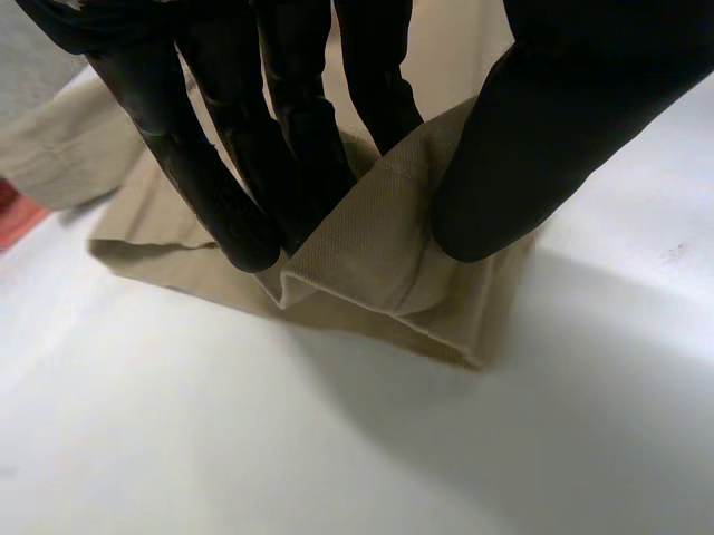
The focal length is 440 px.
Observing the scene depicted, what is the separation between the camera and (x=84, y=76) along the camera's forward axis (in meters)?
0.610

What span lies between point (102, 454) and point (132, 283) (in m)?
0.087

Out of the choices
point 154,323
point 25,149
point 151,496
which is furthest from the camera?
point 25,149

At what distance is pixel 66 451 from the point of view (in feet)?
0.618

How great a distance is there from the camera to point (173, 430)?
0.575 ft

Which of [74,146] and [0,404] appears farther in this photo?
[74,146]

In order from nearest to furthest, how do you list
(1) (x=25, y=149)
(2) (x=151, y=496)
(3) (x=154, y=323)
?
(2) (x=151, y=496)
(3) (x=154, y=323)
(1) (x=25, y=149)

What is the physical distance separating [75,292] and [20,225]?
0.440 feet

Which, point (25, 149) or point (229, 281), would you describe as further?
point (25, 149)

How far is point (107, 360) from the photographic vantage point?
0.686 ft

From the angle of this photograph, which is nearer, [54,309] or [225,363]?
[225,363]

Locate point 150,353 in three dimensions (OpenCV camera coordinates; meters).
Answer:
(-0.096, 0.038, 0.201)

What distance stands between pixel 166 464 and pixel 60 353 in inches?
4.04

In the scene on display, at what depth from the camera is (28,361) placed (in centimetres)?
23.0

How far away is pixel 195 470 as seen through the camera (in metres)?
0.162

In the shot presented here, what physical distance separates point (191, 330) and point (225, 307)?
2.0cm

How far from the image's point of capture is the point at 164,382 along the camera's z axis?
189 millimetres

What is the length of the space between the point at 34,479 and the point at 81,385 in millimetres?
41

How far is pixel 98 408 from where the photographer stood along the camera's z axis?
0.639 feet

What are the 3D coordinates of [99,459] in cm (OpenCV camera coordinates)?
(-10.7, 7.8, 18.0)

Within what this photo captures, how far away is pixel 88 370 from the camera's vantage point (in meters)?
0.210

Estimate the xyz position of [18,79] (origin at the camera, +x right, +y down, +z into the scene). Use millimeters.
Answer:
(-462, -261, 591)
